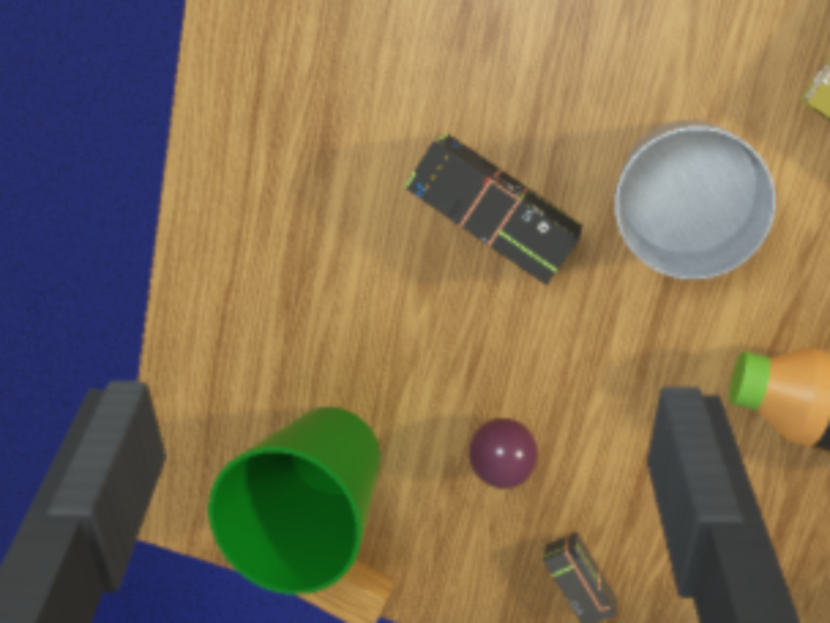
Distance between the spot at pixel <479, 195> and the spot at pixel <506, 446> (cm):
14.9 centimeters
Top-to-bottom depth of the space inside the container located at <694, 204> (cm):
5.1 centimeters
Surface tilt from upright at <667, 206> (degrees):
90°
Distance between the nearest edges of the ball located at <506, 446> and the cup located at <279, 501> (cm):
5.9 centimeters
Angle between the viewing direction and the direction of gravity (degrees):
22°
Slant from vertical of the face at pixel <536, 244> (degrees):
90°
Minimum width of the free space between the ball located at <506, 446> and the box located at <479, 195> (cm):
9.3 centimeters
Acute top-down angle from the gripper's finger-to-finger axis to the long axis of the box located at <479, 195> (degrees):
32°
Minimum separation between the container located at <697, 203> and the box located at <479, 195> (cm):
2.3 centimeters
